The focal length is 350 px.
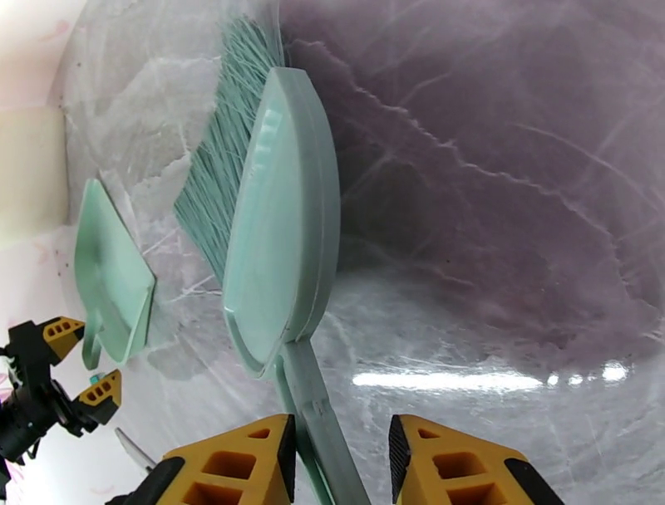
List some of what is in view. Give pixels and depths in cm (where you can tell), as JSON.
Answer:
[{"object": "matching brush", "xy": [278, 224]}, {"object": "dustpan", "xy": [112, 274], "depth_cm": 28.1}]

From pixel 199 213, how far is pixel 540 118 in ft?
0.520

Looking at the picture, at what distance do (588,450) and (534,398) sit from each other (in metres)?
0.037

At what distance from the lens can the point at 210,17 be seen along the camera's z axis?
13.9 centimetres

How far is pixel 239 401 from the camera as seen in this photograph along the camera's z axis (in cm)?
19.8

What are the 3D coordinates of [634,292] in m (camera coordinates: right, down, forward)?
(0.086, 0.012, 0.073)

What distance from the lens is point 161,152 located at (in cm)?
18.4

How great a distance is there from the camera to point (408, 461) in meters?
0.072

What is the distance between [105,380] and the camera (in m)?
0.275

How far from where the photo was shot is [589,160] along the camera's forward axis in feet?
0.246

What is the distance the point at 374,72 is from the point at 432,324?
0.086m

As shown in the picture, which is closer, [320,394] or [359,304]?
[320,394]

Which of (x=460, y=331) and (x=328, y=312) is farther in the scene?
(x=328, y=312)

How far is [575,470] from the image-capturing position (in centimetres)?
9.0

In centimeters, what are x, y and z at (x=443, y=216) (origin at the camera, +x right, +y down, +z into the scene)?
(3.1, -1.1, 10.4)

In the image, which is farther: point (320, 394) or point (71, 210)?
point (71, 210)

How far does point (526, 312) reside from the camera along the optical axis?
0.312 ft
